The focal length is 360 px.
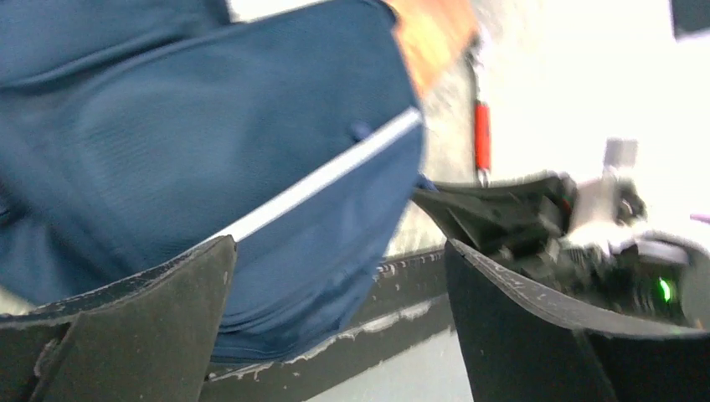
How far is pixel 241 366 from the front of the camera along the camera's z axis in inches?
12.40

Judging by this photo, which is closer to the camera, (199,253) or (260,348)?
(199,253)

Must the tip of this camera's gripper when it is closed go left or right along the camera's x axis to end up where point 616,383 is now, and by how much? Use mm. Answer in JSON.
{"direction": "right", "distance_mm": 47}

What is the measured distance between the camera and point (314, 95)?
0.237 m

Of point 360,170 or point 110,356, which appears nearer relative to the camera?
point 110,356

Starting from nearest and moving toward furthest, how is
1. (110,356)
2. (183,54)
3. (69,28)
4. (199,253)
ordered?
(110,356), (199,253), (69,28), (183,54)

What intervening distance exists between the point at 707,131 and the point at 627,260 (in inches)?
20.24

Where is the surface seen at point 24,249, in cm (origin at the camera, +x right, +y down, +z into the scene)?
(-17.4, 2.4, 18.8)

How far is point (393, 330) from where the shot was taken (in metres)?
0.449

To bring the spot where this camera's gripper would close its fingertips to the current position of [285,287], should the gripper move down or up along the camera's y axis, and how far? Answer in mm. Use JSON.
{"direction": "down", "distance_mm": 37}

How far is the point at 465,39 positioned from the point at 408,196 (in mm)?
361

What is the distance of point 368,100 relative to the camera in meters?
0.265

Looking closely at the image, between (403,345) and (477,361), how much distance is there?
381 mm

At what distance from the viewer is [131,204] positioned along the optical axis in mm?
176

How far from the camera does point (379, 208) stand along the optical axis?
0.276m

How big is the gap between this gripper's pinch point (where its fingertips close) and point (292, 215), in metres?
0.085

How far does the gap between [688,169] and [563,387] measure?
78.0 cm

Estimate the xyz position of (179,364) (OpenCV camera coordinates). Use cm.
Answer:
(-4.9, 4.6, 10.1)

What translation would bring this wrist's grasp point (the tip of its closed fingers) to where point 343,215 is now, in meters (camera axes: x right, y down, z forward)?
(-0.001, -0.009, 0.105)

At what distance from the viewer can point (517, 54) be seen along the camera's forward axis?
682mm

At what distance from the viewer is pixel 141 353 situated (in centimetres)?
8.3

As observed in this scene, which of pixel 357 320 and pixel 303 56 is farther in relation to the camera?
pixel 357 320

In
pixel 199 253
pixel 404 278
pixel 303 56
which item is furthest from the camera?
pixel 404 278

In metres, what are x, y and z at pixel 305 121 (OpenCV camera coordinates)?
(-0.031, -0.053, 0.233)

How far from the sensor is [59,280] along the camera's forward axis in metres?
0.194

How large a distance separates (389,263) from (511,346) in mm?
366

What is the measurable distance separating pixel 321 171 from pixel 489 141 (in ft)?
1.389
